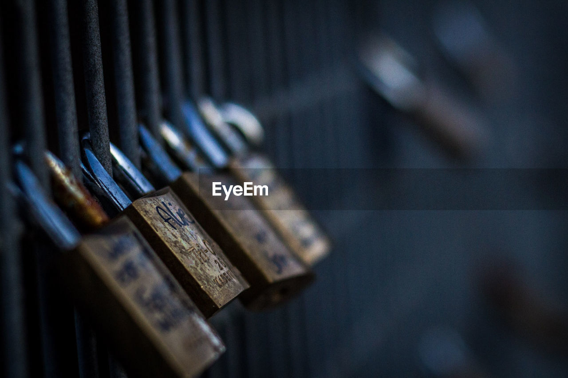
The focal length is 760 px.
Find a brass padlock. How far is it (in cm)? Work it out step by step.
Position in the image: (238, 231)
Edge pixels: (162, 124), (289, 296)
Size in pixels = sqrt((289 - 162)^2 + (296 - 124)^2) = 214 px
Actual size: about 6.4 cm
Distance from the camera = focal length * actual size / size in pixels = 760 * 6.4 / 214 = 22.7 cm
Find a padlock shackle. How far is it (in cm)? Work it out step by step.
Position in the image: (44, 208)
Edge pixels: (14, 162), (72, 248)
Size in pixels = sqrt((72 - 14)^2 + (248 - 162)^2) = 104 px
Actual size: about 2.6 cm
Distance from the camera = focal length * actual size / size in pixels = 760 * 2.6 / 104 = 19.0 cm
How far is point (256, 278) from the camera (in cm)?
22.4
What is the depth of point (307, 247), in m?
0.266
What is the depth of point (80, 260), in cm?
17.8
